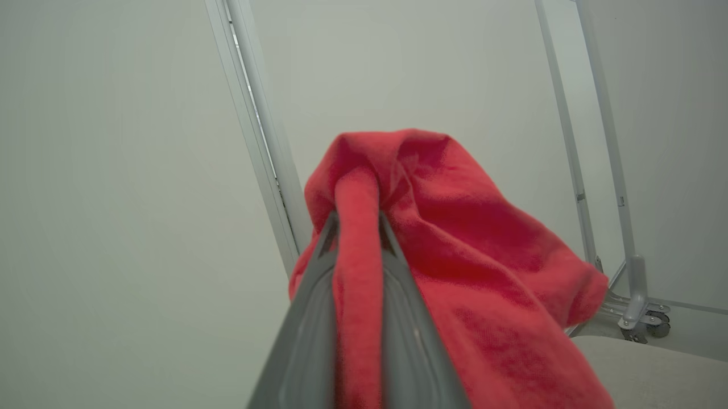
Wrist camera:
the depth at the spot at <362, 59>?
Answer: It's roughly 56.0 centimetres from the lens.
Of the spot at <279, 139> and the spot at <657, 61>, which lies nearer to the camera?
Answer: Going with the spot at <279, 139>.
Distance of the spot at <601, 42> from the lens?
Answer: Roughly 76.1 centimetres.
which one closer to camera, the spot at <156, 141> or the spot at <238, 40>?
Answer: The spot at <156, 141> is nearer the lens.
